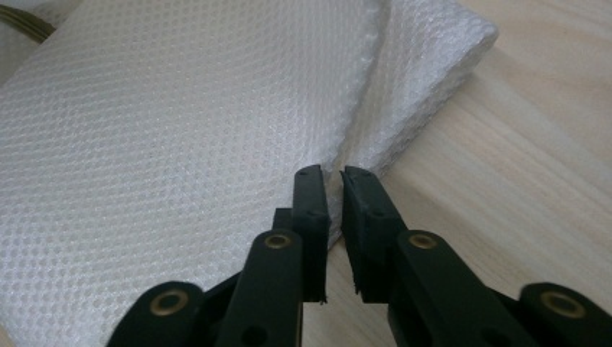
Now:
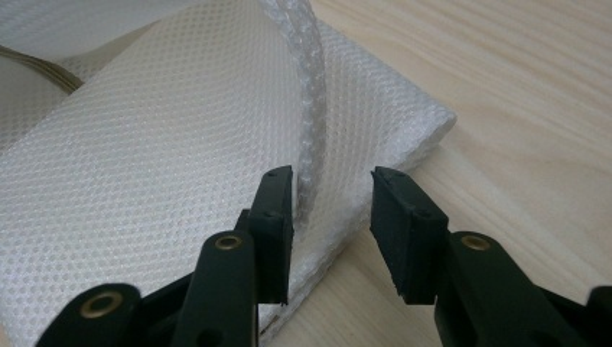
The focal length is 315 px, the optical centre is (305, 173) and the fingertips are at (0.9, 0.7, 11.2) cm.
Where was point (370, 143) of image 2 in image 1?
[387, 78]
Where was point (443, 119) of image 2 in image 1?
[478, 36]
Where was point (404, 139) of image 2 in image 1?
[428, 69]
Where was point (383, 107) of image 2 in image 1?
[401, 31]
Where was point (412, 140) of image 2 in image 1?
[437, 70]
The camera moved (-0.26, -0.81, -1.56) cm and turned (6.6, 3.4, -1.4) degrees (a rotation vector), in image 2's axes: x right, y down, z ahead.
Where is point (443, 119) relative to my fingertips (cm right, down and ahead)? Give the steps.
In image 1: (478, 36)
Lens distortion: small
Corrected for the turn = (478, 36) rotated by (-6.6, -3.4, 1.4) degrees = (451, 84)
Disparity in y = 84 - 119 = -35 px
Pixels from centre = 84 - 173 = -89 px
Depth = (focal length · move down - pixels from centre · move ahead) / disparity = (315 · (-0.81) - (-89) · (-1.56)) / (-35) = (-255.15 - 138.84) / (-35) = -393.99 / (-35) = 11.3 cm
Right of the camera = (x - centre x) · depth / focal length = (443 - 305) · 11.3 / 315 = 5.0 cm
Down from the camera = (y - centre y) · depth / focal length = (119 - 173) · 11.3 / 315 = -1.9 cm
From the fingertips = (right, down, depth) - fingertips = (5.0, -1.9, 11.3) - (0.9, 0.7, 11.2) = (4.1, -2.6, 0.1) cm
Between the fingers? no
